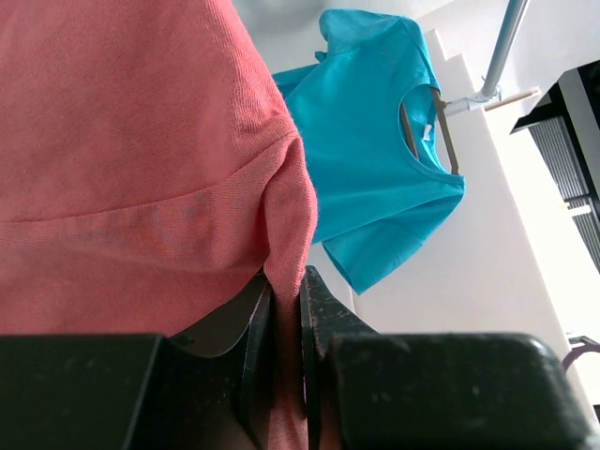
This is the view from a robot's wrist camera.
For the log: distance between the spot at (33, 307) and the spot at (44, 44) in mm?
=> 114
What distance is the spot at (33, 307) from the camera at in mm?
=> 162
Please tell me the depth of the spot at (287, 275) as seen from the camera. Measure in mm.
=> 114
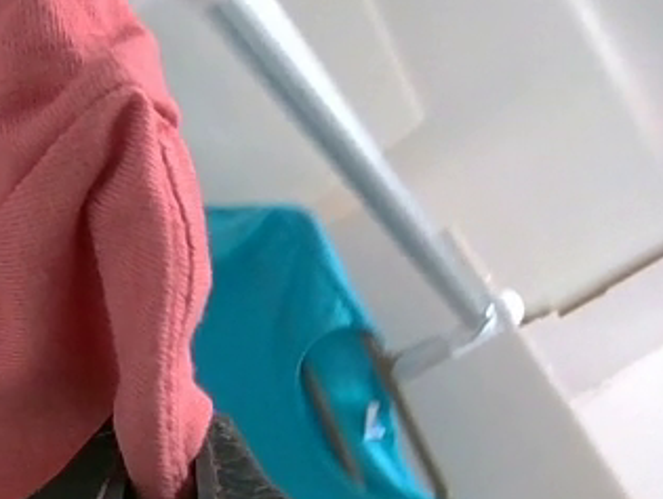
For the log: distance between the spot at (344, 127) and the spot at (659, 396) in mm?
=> 1761
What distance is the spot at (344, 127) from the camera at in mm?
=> 384
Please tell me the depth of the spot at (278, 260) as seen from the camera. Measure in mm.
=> 704
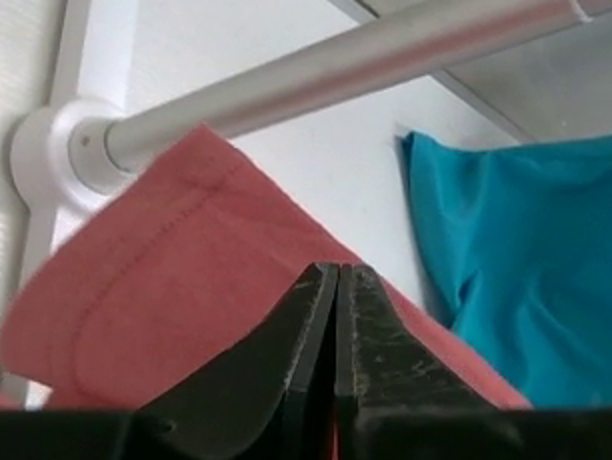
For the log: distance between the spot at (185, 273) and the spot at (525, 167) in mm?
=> 518
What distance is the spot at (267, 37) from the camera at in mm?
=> 510
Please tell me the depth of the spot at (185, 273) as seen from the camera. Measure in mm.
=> 196
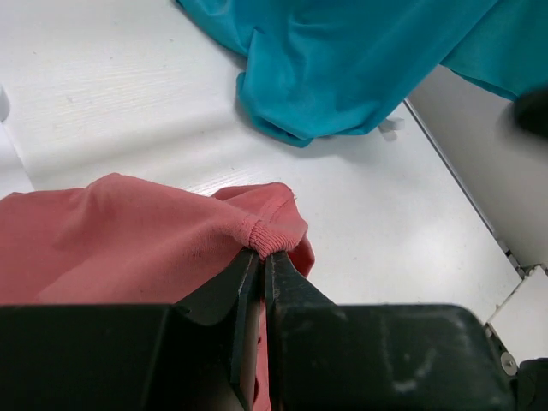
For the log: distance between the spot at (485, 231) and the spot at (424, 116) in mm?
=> 239
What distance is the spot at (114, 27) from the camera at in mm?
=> 419
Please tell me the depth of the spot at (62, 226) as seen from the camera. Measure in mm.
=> 265
